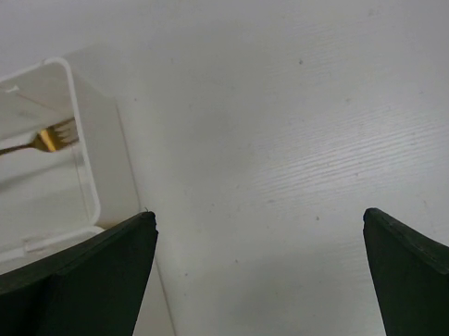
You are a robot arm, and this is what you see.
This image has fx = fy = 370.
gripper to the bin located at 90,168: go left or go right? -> left
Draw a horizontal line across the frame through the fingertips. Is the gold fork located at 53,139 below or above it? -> above
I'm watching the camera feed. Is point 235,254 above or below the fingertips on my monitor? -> below
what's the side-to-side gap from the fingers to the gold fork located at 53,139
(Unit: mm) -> 222 mm to the left
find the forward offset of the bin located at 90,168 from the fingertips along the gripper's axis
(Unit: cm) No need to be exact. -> 10 cm
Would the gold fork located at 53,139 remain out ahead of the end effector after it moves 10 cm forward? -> yes
